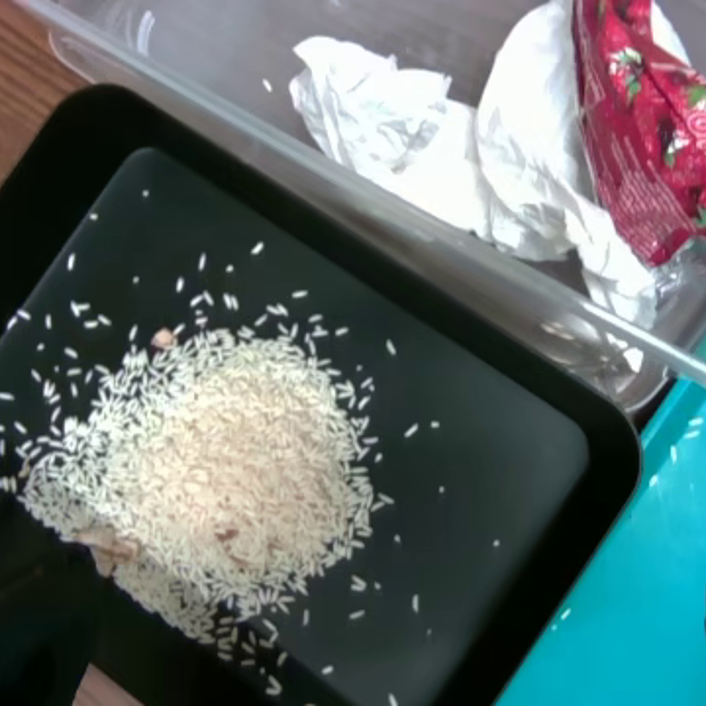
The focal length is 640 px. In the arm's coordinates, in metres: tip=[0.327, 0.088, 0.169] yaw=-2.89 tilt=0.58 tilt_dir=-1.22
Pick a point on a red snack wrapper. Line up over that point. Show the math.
Red snack wrapper: at (695, 179)
Going straight down, the gripper lands at: (433, 486)
Gap right in the picture ≈ 0.088 m
Gap up in the picture ≈ 0.105 m
Picture right, in the arm's axes = (cos(yaw), sin(yaw)) = (cos(-2.89), sin(-2.89)) = (-0.969, -0.249)
Picture up, in the arm's axes = (-sin(yaw), cos(yaw)) = (0.249, -0.969)
Move = gap right × picture right + gap up × picture up = 0.088 × (-0.969, -0.249) + 0.105 × (0.249, -0.969) = (-0.059, -0.124) m
Goal = tip + move = (0.327, 0.088) + (-0.059, -0.124) = (0.268, -0.036) m
Length of the move = √((-0.059)² + (-0.124)²) = 0.137 m
Already lined up (within 0.02 m)? 0.137 ≥ 0.02, so no
